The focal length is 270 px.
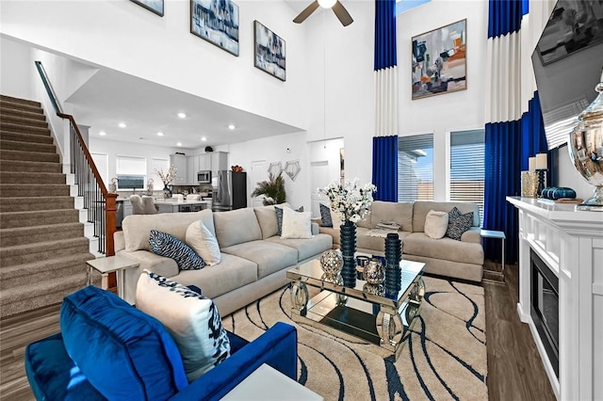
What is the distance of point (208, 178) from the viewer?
8.40 meters

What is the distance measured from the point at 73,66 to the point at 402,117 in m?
5.31

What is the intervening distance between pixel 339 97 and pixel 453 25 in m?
2.35

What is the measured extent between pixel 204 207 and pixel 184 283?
5575mm

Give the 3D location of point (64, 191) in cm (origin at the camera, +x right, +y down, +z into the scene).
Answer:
(-358, -14, 407)

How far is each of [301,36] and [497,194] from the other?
529cm

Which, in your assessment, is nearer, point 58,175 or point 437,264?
point 437,264

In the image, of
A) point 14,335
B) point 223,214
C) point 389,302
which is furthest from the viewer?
point 223,214

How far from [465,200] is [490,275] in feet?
5.35

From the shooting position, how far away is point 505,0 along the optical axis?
4.15 meters

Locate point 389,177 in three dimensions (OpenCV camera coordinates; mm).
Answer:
(1731, -454, 5305)

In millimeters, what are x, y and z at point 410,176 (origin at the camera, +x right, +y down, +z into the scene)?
(2137, -472, 5301)

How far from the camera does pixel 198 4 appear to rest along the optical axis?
13.3 ft

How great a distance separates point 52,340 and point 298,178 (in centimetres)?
587

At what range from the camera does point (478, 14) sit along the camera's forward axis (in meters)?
4.49

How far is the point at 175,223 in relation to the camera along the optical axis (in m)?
2.70

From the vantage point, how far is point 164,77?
3.68 m

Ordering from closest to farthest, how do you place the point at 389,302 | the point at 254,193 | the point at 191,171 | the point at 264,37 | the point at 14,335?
1. the point at 389,302
2. the point at 14,335
3. the point at 264,37
4. the point at 254,193
5. the point at 191,171

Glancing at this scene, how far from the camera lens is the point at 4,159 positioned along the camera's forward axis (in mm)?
3951

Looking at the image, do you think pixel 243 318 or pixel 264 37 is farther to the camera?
pixel 264 37

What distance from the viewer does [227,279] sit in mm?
2352

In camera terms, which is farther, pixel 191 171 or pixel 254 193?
pixel 191 171

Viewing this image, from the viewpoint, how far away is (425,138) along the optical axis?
5117 millimetres
